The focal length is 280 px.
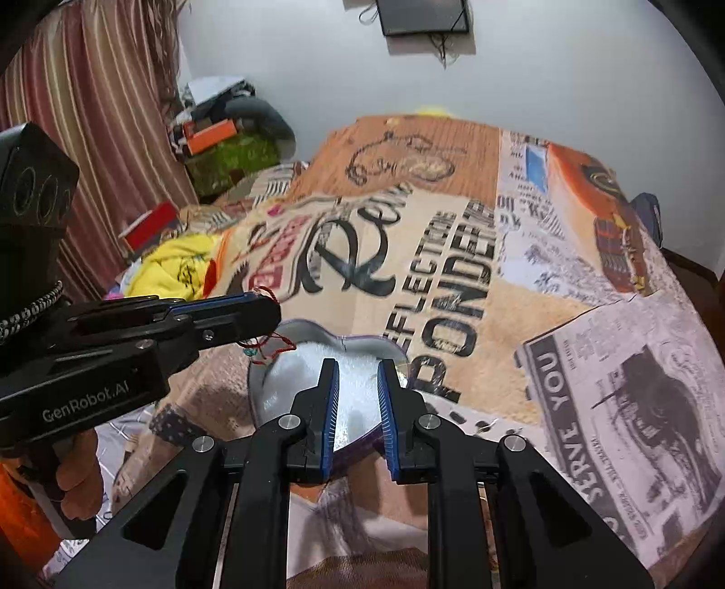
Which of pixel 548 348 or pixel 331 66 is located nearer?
pixel 548 348

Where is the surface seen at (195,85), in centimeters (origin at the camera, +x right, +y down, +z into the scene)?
(-94.8, -129.0, 110.2)

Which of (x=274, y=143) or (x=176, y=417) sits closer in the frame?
(x=176, y=417)

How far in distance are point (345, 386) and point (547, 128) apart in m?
1.44

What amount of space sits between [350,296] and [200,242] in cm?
41.8

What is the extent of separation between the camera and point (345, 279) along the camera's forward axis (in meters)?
0.25

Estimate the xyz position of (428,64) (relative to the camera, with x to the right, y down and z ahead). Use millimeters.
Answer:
(351, -1107, 931)

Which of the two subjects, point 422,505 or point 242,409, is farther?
point 242,409

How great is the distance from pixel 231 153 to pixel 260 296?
159.5 centimetres

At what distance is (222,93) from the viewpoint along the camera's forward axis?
1163 mm

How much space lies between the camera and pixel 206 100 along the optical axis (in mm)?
1142

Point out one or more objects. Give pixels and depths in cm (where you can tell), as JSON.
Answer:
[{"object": "heart-shaped purple tin", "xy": [271, 385], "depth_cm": 16.9}, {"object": "newspaper-print blanket", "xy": [453, 253], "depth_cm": 23.8}, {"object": "curtain", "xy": [91, 113]}, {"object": "wall screen", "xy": [423, 16]}]

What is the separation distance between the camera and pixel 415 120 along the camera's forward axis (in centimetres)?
61.4

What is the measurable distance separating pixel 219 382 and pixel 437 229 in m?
0.24

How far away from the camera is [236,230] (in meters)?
0.52

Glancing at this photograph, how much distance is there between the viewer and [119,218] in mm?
1237

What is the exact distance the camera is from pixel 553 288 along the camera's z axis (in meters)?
0.20

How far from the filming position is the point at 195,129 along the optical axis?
1.20 metres
